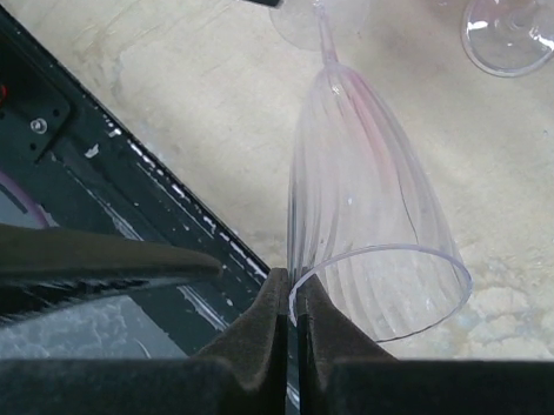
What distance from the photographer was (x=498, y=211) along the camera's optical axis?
0.340m

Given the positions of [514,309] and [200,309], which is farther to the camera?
[200,309]

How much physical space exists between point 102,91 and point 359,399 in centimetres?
42.2

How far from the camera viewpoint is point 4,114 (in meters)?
0.428

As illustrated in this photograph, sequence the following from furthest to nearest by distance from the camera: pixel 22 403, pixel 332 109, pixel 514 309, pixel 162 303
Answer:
pixel 162 303, pixel 514 309, pixel 332 109, pixel 22 403

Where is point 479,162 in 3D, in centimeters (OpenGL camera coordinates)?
(15.1, 3.3, -33.9)

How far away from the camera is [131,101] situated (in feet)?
1.323

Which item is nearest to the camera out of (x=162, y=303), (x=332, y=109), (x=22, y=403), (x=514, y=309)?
(x=22, y=403)

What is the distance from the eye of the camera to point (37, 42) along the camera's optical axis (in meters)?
0.418

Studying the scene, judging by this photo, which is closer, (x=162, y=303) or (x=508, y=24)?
(x=508, y=24)

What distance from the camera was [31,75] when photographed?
0.412 m

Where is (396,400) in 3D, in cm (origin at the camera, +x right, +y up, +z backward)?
(0.9, -1.4, -3.2)

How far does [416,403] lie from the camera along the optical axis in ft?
0.104

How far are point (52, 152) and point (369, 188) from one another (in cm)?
36.9

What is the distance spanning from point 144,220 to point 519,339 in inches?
12.97

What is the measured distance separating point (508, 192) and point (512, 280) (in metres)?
0.069

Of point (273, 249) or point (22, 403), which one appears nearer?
point (22, 403)

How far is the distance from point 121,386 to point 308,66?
1.147 ft

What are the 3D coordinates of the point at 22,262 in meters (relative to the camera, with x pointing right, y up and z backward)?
(-0.059, -0.013, -0.108)

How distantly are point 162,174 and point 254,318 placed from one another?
1.062ft

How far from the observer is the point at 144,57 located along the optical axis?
1.289 ft

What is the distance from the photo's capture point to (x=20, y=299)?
0.106 metres

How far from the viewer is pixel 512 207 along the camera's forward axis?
33.7 centimetres
